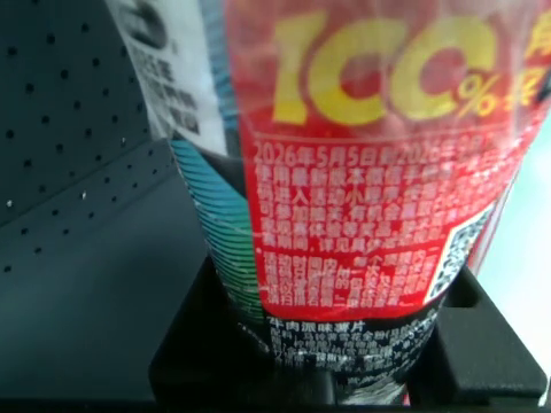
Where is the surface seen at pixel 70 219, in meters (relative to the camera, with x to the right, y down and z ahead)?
(-0.171, 0.011, 0.322)

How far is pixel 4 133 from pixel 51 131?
2.9cm

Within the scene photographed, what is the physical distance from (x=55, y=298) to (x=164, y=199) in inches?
5.08

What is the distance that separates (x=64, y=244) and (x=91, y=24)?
0.583ft

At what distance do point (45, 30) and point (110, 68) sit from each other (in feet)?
0.171

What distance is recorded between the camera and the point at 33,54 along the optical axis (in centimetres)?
24.5

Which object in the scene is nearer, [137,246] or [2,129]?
[2,129]

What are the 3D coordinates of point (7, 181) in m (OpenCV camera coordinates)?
(-0.185, -0.017, 0.267)

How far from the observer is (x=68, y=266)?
12.55 inches

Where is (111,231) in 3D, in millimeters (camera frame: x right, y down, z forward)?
(-148, 23, 347)

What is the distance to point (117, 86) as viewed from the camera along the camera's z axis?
0.992 feet

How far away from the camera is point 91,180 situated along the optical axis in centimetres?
32.1

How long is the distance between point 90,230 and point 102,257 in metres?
0.032

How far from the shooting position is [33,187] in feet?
0.930

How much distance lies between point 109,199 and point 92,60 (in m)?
0.122

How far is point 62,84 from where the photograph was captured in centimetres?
26.7

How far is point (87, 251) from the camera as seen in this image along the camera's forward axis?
1.083 feet

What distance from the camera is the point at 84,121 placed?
293 mm

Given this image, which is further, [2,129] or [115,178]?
[115,178]

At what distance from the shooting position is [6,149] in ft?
0.844
